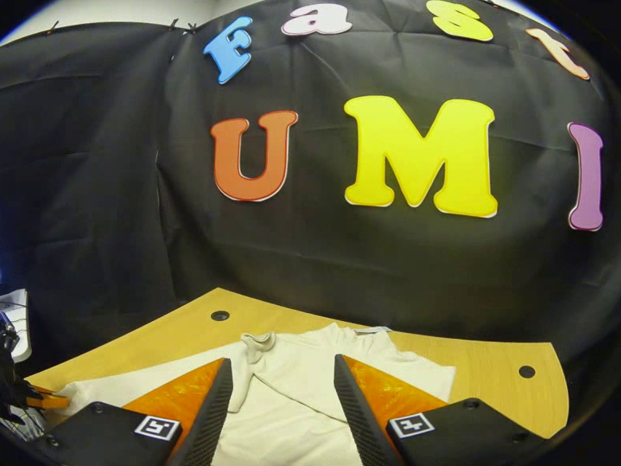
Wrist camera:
Query: How far back from the lens is the spot at (329,318)? Reply in plain English.
Result: In camera coordinates, the spot at (329,318) has a depth of 708 mm.
Query: How far back from the lens is the spot at (189,278)? Reply in plain English.
Result: In camera coordinates, the spot at (189,278) has a depth of 952 mm.
Query: How far back from the lens is the spot at (336,229)? Reply in plain English.
Result: In camera coordinates, the spot at (336,229) has a depth of 664 mm.
Query: How far back from the lens is the spot at (162,136)? Reply in plain English.
Result: In camera coordinates, the spot at (162,136) has a depth of 829 mm.
Query: How far back from the lens is the spot at (318,86)? Reply in plain English.
Result: In camera coordinates, the spot at (318,86) has a depth of 606 mm.
Query: How far back from the lens is the spot at (444,303)? Reply in plain English.
Result: In camera coordinates, the spot at (444,303) has a depth of 568 mm.
